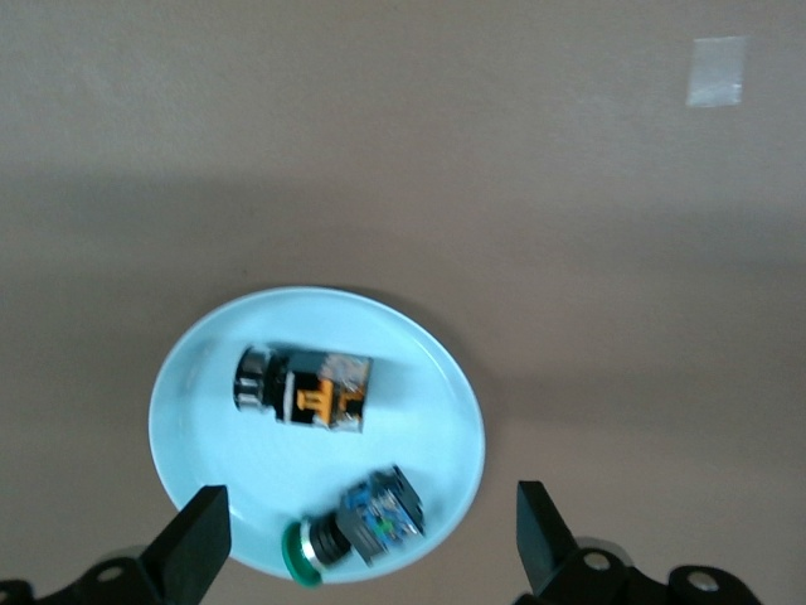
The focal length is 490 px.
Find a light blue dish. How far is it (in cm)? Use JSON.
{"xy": [428, 378], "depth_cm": 27.3}
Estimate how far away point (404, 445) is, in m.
0.286
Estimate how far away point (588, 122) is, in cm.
23.8
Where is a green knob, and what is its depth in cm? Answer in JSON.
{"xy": [365, 524], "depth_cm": 27.1}
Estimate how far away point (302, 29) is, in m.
0.229
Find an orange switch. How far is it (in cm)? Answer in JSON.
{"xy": [309, 388], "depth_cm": 23.9}
